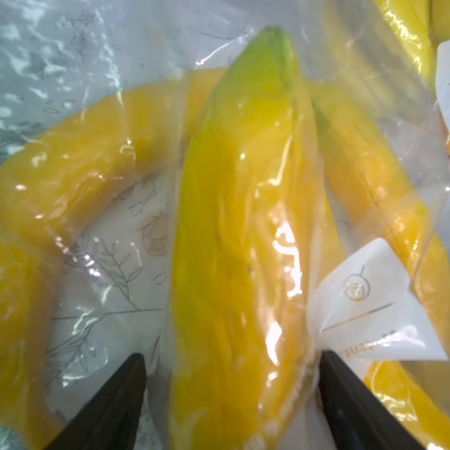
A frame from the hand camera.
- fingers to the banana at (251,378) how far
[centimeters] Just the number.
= 3.3
